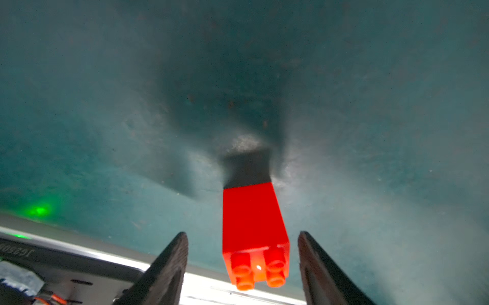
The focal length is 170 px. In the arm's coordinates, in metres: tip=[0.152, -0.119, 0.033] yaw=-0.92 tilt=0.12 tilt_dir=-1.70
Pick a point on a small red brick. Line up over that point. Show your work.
Small red brick: at (254, 232)
Where the gripper would land: (242, 245)
Gap right in the picture ≈ 0.006 m
Gap up in the picture ≈ 0.014 m
Picture right, in the arm's axes = (cos(yaw), sin(yaw)) = (cos(-0.92), sin(-0.92)) = (0.606, -0.796)
Picture up, in the arm's axes = (-sin(yaw), cos(yaw)) = (0.796, 0.606)
Move = gap right × picture right + gap up × picture up = 0.006 × (0.606, -0.796) + 0.014 × (0.796, 0.606) = (0.015, 0.004) m
Goal = tip + move = (0.152, -0.119) + (0.015, 0.004) = (0.167, -0.115) m
Length of the move = √(0.015² + 0.004²) = 0.016 m
Lined up before moving (within 0.02 m)? 0.016 < 0.02, so yes
